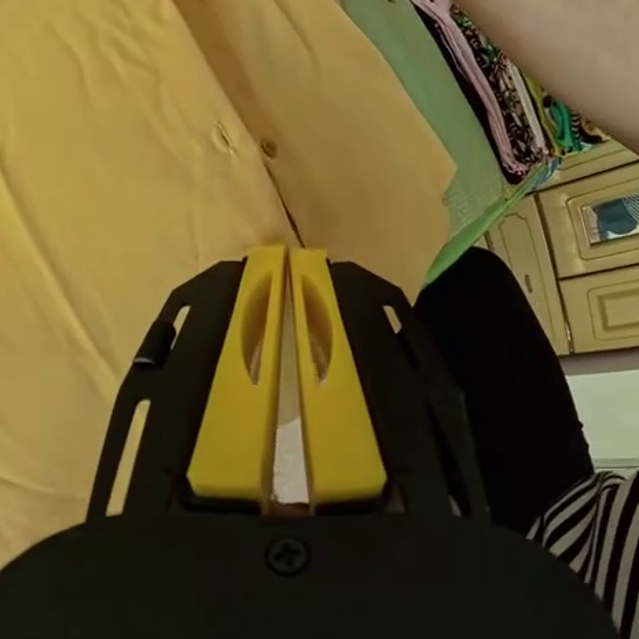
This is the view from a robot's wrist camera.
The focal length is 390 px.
Distance of the spot at (143, 586) from the lens? Tell me briefly.
Answer: Maybe 4.6 cm.
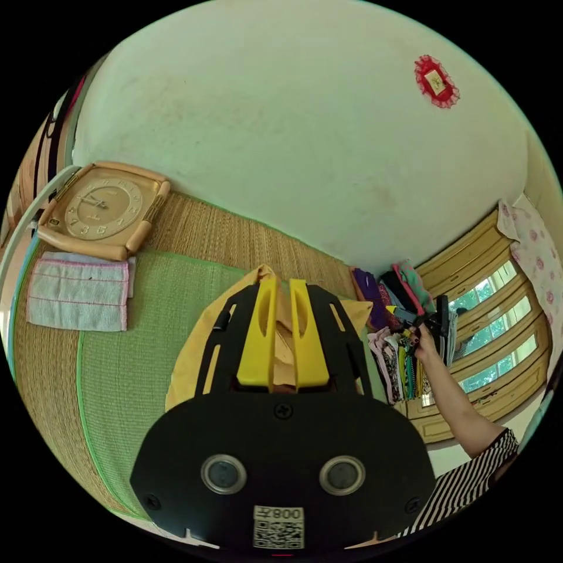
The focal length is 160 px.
Distance of the spot at (339, 209) from the lens? Tell me briefly.
Answer: Maybe 70.9 cm.
